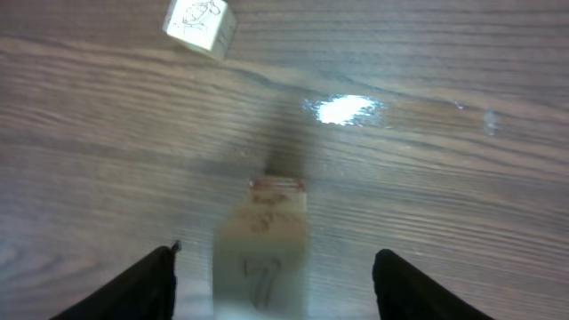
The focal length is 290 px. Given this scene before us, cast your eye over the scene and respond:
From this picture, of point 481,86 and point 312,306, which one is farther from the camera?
point 312,306

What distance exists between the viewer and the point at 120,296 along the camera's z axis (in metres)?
0.063

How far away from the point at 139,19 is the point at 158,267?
0.194m

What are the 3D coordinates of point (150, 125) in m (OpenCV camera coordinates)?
(-0.096, -0.024, 0.210)

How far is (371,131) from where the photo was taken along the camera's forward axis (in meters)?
0.201

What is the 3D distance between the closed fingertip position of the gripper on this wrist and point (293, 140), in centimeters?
12.1

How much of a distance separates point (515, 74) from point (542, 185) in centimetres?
7.9

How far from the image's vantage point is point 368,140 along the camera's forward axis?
20.2 centimetres

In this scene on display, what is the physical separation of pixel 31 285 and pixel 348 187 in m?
0.260

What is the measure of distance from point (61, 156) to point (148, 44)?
0.107 meters

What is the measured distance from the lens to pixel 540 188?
198 millimetres

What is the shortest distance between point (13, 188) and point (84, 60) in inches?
4.51

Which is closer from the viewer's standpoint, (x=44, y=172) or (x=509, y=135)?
(x=509, y=135)

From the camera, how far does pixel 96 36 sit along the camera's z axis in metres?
0.207

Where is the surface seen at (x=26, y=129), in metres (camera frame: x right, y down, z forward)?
(-0.193, -0.022, 0.216)

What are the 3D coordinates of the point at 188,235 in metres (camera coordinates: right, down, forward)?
(-0.070, 0.057, 0.216)

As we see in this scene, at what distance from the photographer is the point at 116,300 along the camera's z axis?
0.201 feet

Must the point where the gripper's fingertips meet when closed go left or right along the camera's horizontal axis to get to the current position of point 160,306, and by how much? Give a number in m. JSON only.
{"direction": "left", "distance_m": 0.032}

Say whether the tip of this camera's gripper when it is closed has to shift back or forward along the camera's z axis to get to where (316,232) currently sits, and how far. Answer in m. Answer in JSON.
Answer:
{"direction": "forward", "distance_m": 0.115}

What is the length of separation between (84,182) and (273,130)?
0.149m

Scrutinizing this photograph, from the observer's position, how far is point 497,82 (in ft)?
0.636

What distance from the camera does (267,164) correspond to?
0.208m

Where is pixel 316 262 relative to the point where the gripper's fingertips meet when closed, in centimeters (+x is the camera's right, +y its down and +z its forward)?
(2.5, 4.1, 11.7)

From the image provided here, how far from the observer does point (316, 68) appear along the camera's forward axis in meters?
0.200
